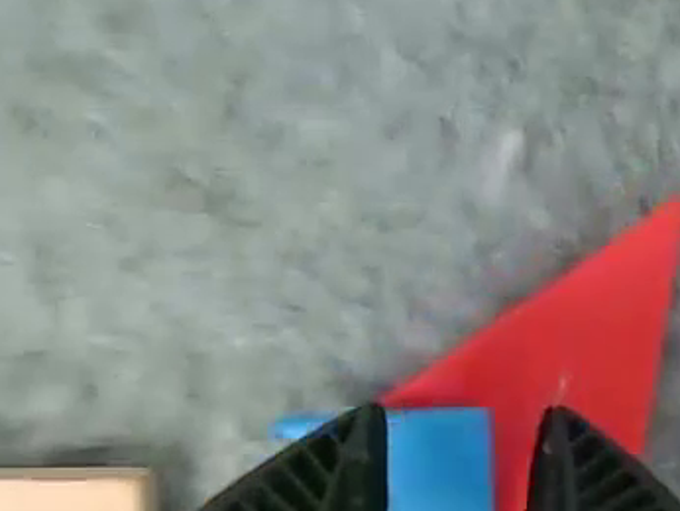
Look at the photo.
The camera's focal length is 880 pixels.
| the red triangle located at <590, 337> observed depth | 15 cm. |
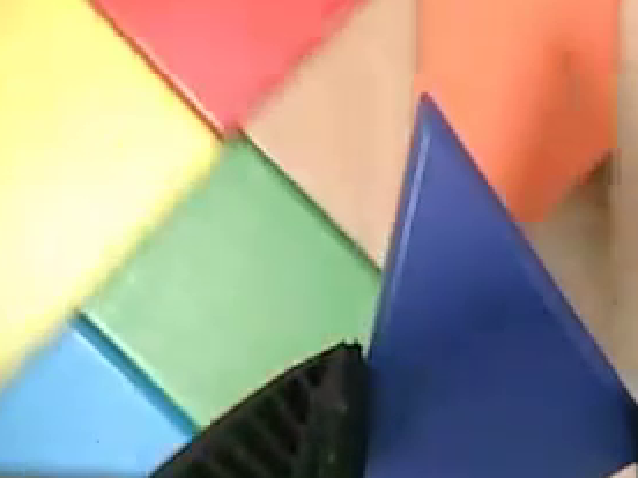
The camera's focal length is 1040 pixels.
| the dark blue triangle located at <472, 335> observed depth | 11 cm. |
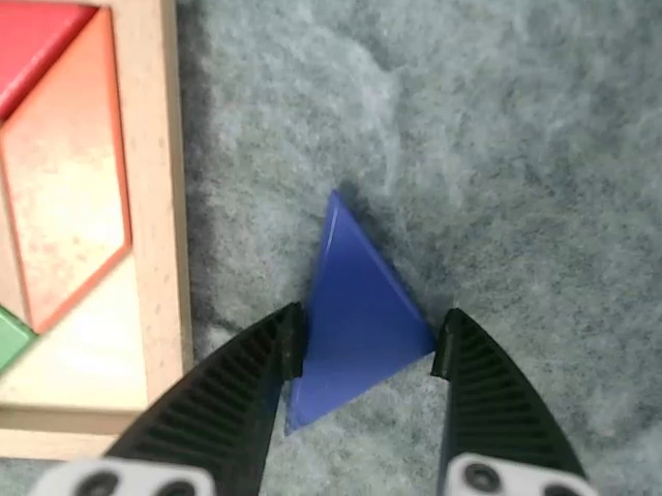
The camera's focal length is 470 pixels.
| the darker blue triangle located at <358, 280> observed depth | 11 cm. |
